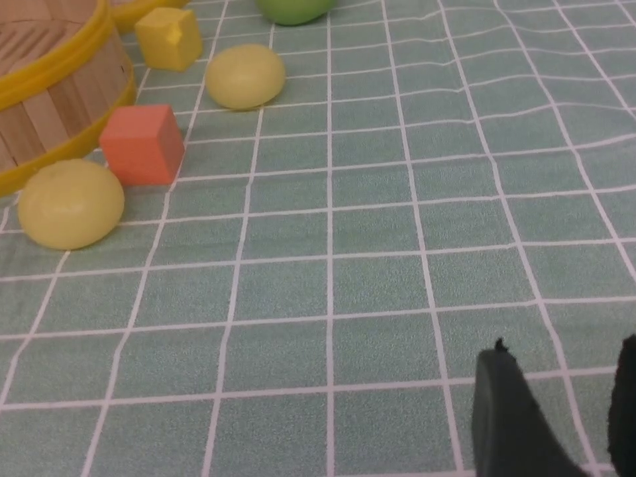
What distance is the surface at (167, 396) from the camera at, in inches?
10.8in.
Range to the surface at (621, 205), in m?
0.328m.
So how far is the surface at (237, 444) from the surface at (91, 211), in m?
0.167m.
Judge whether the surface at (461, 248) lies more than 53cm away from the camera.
Nope.
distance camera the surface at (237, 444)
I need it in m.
0.252m.
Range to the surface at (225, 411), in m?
0.265m.
